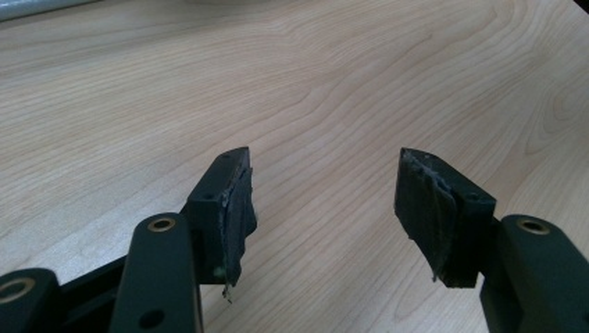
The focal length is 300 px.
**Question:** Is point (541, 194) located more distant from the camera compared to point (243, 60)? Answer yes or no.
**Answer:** yes

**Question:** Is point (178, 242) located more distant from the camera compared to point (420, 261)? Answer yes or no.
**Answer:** no

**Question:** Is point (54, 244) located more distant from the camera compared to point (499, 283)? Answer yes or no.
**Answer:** yes

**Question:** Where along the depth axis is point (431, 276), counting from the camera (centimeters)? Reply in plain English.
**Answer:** I'd say 16.7 centimeters.

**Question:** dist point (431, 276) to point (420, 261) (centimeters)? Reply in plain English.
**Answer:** Looks like 1.0 centimeters.

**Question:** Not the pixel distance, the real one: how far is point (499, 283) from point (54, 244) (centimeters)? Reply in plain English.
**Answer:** Somewhere around 15.1 centimeters.

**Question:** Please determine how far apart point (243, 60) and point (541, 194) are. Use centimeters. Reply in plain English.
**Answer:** Around 23.9 centimeters, point to point.

